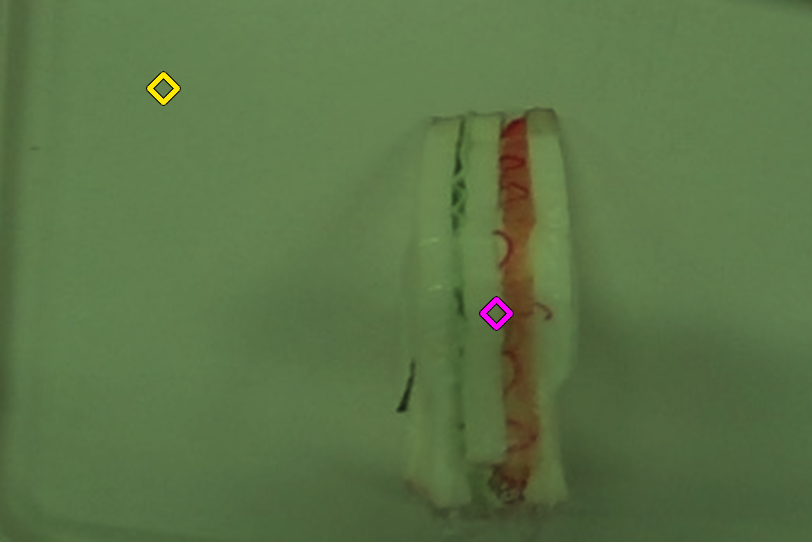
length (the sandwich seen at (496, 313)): 14.4 centimeters
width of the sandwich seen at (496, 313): 5.6 centimeters
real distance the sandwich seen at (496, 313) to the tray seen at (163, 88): 14.6 centimeters
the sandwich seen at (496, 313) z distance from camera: 31.2 centimeters
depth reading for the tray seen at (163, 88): 33.5 centimeters
